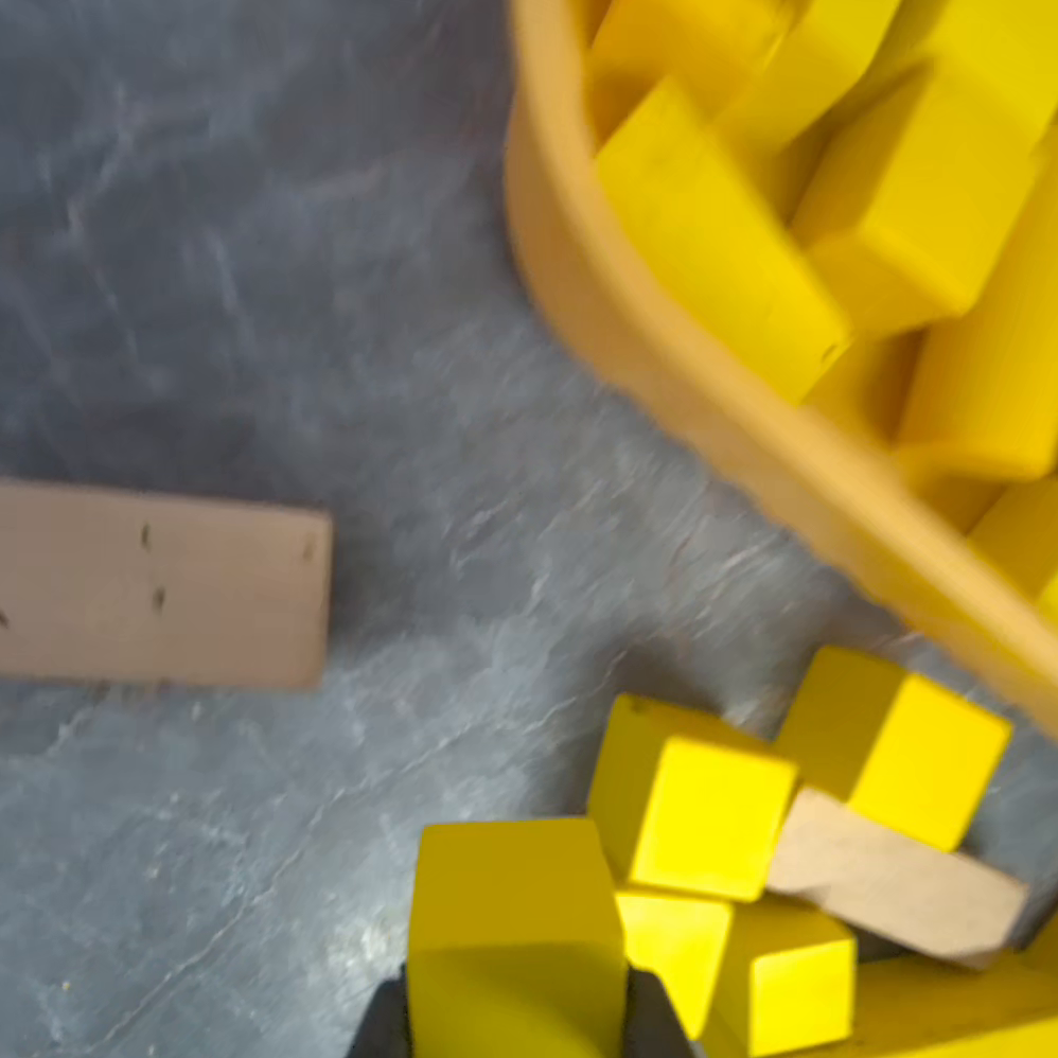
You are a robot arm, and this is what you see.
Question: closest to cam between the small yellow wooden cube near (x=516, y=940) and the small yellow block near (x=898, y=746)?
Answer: That would be the small yellow wooden cube.

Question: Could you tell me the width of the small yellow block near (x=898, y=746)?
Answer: 0.030m, roughly.

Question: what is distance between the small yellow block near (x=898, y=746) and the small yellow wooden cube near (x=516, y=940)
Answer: approx 0.112m

